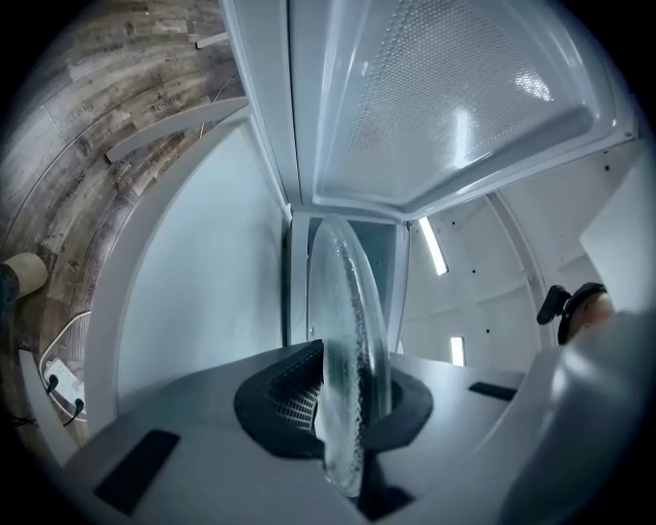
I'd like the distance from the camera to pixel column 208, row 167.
Approximately 5.4 centimetres.
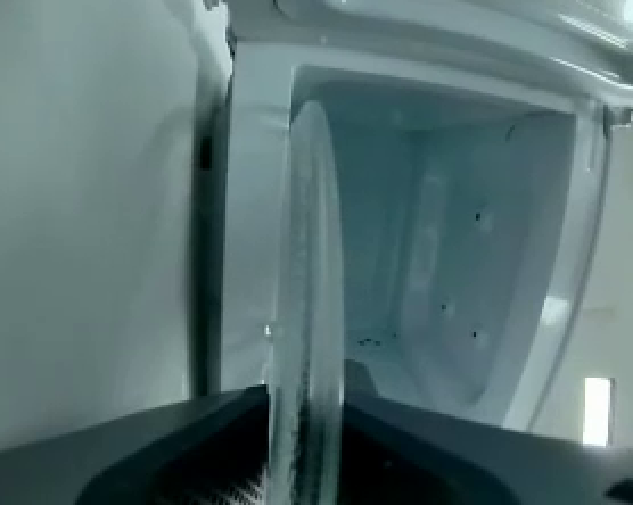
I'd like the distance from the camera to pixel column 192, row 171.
Approximately 16.2 centimetres.
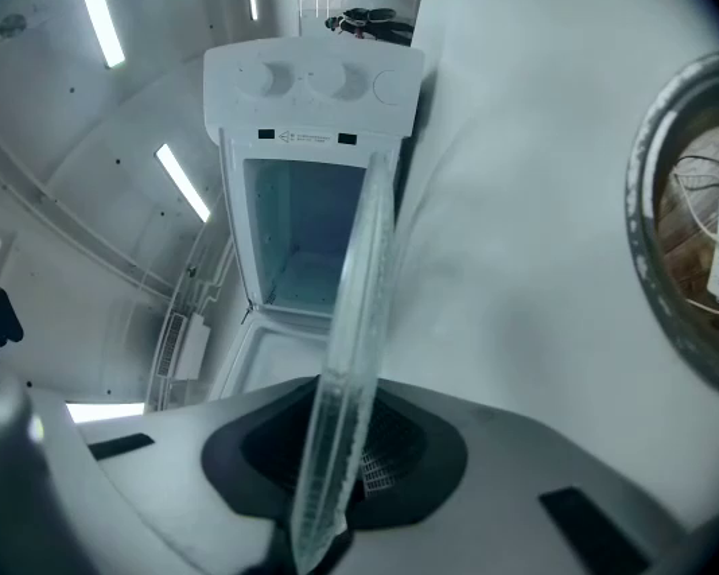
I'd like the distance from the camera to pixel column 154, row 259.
Approximately 208.7 centimetres.
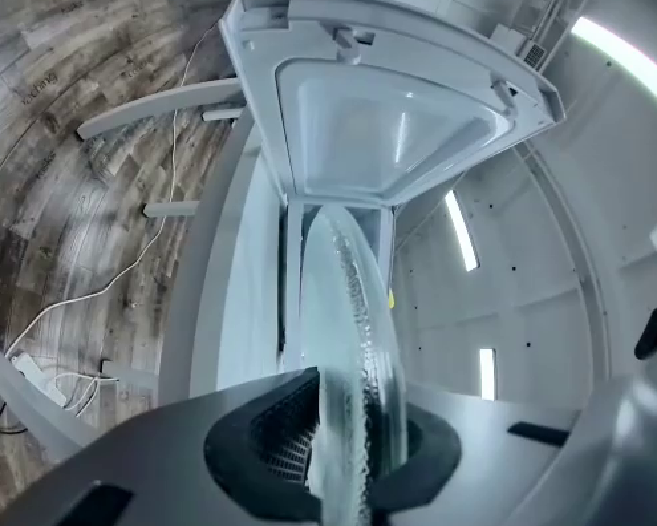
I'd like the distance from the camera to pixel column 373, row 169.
Approximately 27.2 centimetres.
